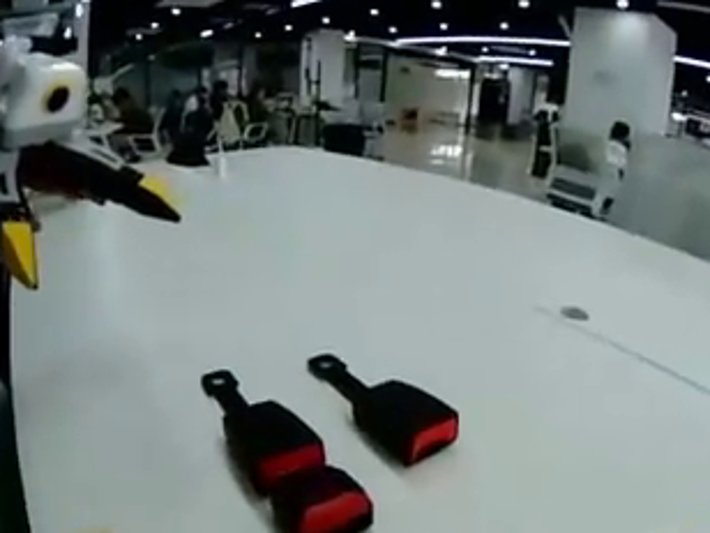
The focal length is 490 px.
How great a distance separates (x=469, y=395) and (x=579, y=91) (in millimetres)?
5368

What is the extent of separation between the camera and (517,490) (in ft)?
0.948

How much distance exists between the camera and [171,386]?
1.270 ft

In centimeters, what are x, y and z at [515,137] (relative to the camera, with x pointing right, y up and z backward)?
(202.2, 169.6, -585.8)

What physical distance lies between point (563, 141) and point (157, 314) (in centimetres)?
298.1

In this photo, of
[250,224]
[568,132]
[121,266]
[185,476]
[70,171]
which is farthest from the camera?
[568,132]

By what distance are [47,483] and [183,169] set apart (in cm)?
129.9

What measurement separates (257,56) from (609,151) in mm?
5046

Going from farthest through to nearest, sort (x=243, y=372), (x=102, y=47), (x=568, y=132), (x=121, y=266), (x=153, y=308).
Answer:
(x=102, y=47)
(x=568, y=132)
(x=121, y=266)
(x=153, y=308)
(x=243, y=372)

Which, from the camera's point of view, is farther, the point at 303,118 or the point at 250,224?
the point at 303,118

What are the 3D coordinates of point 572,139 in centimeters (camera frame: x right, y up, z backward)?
(138.2, 85.2, -284.3)

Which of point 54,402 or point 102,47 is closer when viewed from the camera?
point 54,402

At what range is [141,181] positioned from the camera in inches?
14.08

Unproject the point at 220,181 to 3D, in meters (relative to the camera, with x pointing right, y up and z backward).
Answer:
(-0.356, 0.232, -1.249)

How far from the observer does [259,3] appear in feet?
19.373

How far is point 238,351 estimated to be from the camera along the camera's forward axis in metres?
0.448

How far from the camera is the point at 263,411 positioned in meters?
0.318

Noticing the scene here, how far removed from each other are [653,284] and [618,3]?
538.1 cm

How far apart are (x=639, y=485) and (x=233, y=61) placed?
6.872 m

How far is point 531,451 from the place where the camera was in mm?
327

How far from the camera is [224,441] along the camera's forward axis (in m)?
0.326

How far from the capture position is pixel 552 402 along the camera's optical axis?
387 millimetres

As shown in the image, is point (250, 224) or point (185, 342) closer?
point (185, 342)
